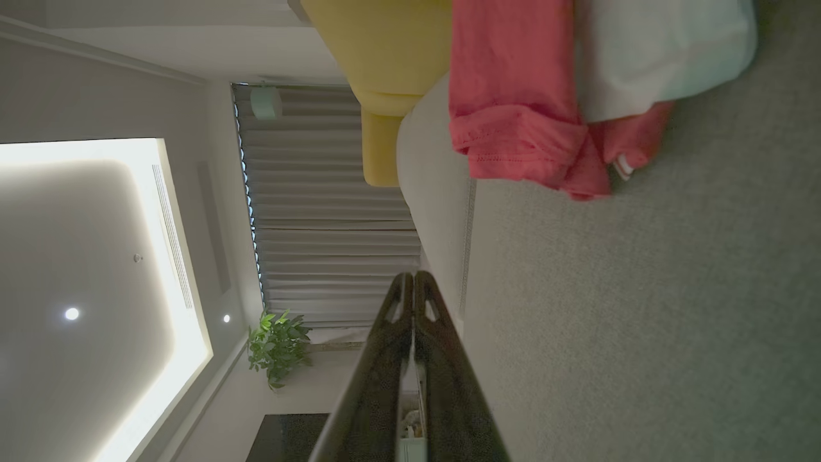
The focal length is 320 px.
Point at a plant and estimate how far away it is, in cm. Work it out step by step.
Position in the image: (278, 339)
Endpoints: (248, 350), (305, 349)
Apparent size = sqrt((305 - 248)**2 + (350 - 349)**2) = 57 px
Actual size ~ 59.2 cm
Depth = focal length * actual size / apparent size = 320 * 59.2 / 57 = 332.4 cm
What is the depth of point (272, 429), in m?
2.701
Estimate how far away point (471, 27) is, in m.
0.176
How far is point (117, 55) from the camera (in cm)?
194.9
